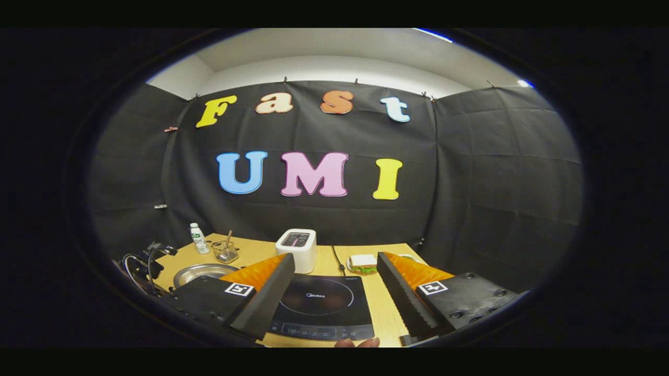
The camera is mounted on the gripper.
Looking through the camera, the spot at pixel <339, 257> is about 0.678 m away.
Of the two, the spot at pixel <311, 145> and the cooktop at <319, 305>, the farther is the spot at pixel <311, 145>.
The spot at pixel <301, 268> has a depth from the camera of 0.480 m.
Of the spot at pixel <277, 89> and the spot at pixel <416, 285>, the one sitting further away is the spot at pixel <277, 89>.
